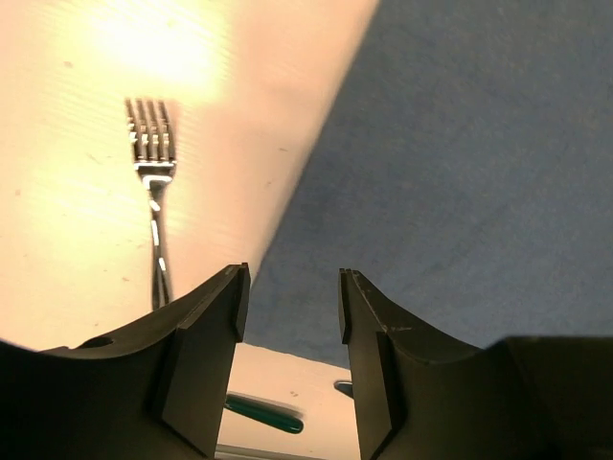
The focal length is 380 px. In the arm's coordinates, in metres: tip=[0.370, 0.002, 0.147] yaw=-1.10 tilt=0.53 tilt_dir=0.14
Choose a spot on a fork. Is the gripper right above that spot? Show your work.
Fork: at (151, 139)
Spot straight below the gripper: (265, 187)
Offset right in the picture ≈ -0.073 m
Offset up in the picture ≈ 0.036 m
Picture right, in the arm's axes = (cos(yaw), sin(yaw)) = (cos(-1.10), sin(-1.10)) = (0.454, -0.891)
Picture up, in the arm's axes = (-sin(yaw), cos(yaw)) = (0.891, 0.454)
Move = offset right · picture right + offset up · picture up = -0.073 · (0.454, -0.891) + 0.036 · (0.891, 0.454) = (-0.001, 0.081) m
New position = tip + move = (0.370, 0.002) + (-0.001, 0.081) = (0.369, 0.083) m
Distance to move = √((-0.001)² + 0.081²) = 0.081 m
Lined up (within 0.02 m)? 0.081 ≥ 0.02, so no
